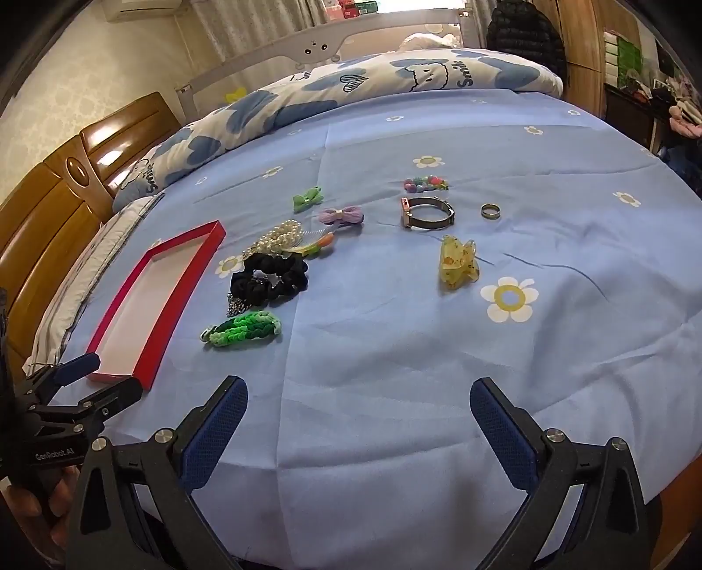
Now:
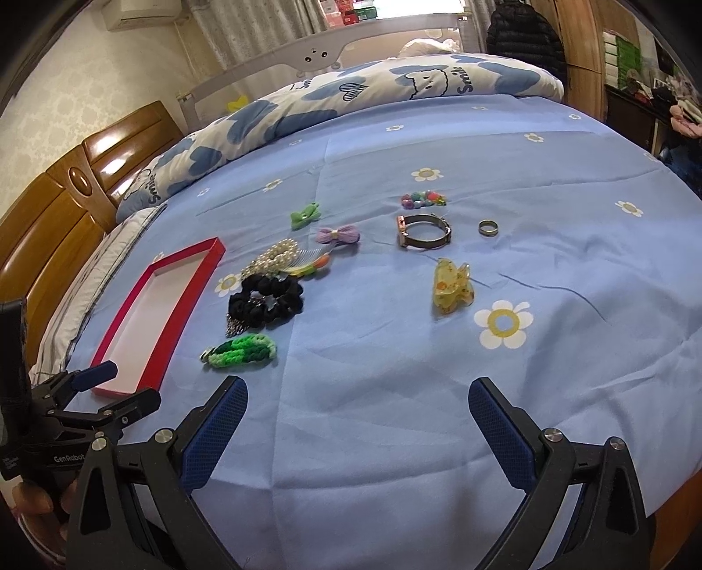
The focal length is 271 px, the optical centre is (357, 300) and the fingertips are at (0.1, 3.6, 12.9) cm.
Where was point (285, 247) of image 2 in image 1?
[288, 227]
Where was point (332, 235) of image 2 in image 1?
[336, 215]
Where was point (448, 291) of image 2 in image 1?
[455, 266]
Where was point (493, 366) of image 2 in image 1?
[501, 340]
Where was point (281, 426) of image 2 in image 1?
[287, 403]
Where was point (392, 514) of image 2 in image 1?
[403, 491]
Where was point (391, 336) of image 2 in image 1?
[397, 311]
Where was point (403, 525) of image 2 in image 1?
[414, 504]
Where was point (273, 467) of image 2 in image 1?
[278, 447]
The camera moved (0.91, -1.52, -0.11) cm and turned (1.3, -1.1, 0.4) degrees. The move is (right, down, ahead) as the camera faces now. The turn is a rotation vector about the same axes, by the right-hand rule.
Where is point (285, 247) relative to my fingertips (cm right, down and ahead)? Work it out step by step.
Same point in image 1: (288, 227)
Lens distortion: small
With the camera's turn undone = (288, 227) rotated by (-1.3, 1.1, -0.4) degrees = (293, 234)
Shift in y = 234 - 247 = -13 px
Pixels from centre = 234 - 300 = -66 px
Depth = (focal length × move down - pixels from centre × move ahead) / shift = (271 × (-1.52) - (-66) × (-0.11)) / (-13) = (-411.92 - 7.26) / (-13) = -419.18 / (-13) = 32.2 cm
Right of the camera ≈ -8.9 cm
Down from the camera ≈ -6.7 cm
From the fingertips = (right, down, depth) - fingertips = (-8.9, -6.7, 32.2) - (0.1, 3.6, 12.9) = (-9.0, -10.3, 19.3) cm
Between the fingers? no
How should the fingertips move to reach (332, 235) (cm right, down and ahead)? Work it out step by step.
Same point in image 1: (336, 215)
Lens distortion: too large to triangulate
Depth ≈ 29.2 cm
Right of the camera ≈ -2.7 cm
Down from the camera ≈ -7.3 cm
From the fingertips = (right, down, depth) - fingertips = (-2.7, -7.3, 29.2) - (0.1, 3.6, 12.9) = (-2.8, -10.9, 16.3) cm
Between the fingers? no
